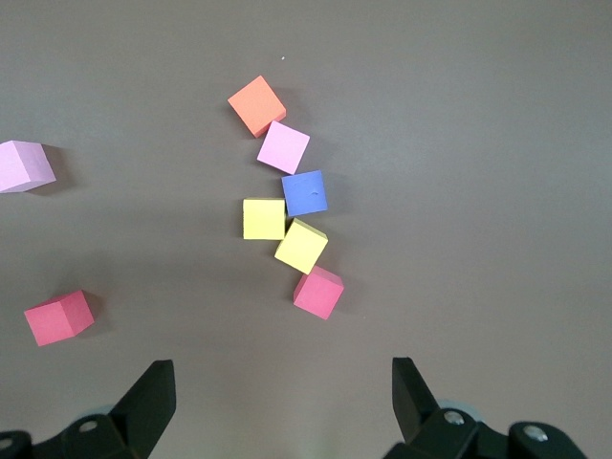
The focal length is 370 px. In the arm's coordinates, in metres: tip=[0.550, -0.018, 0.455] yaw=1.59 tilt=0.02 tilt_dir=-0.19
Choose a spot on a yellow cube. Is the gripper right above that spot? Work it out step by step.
Yellow cube: pixel (302, 244)
Going straight down, the gripper lands at: (299, 234)
Error right in the image ≈ 0.004 m
Error up in the image ≈ -0.015 m
Image right, in the arm's axes = (cos(yaw), sin(yaw)) = (cos(1.59), sin(1.59)) = (-0.019, 1.000)
Image up, in the arm's axes = (-sin(yaw), cos(yaw)) = (-1.000, -0.019)
Move = error right · image right + error up · image up = 0.004 · (-0.019, 1.000) + (-0.015) · (-1.000, -0.019) = (0.015, 0.004) m
Target = tip + move = (0.550, -0.018) + (0.015, 0.004) = (0.565, -0.014) m
Length of the move = √(0.015² + 0.004²) = 0.016 m
Lined up (within 0.02 m)? 0.016 < 0.02, so yes
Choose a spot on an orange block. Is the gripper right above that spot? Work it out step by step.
Orange block: pixel (255, 102)
Going straight down, the gripper lands at: (299, 234)
Error right in the image ≈ -0.059 m
Error up in the image ≈ 0.191 m
Image right, in the arm's axes = (cos(yaw), sin(yaw)) = (cos(1.59), sin(1.59)) = (-0.019, 1.000)
Image up, in the arm's axes = (-sin(yaw), cos(yaw)) = (-1.000, -0.019)
Move = error right · image right + error up · image up = -0.059 · (-0.019, 1.000) + 0.191 · (-1.000, -0.019) = (-0.190, -0.063) m
Target = tip + move = (0.550, -0.018) + (-0.190, -0.063) = (0.360, -0.081) m
Length of the move = √((-0.190)² + (-0.063)²) = 0.200 m
Lined up (within 0.02 m)? 0.200 ≥ 0.02, so no
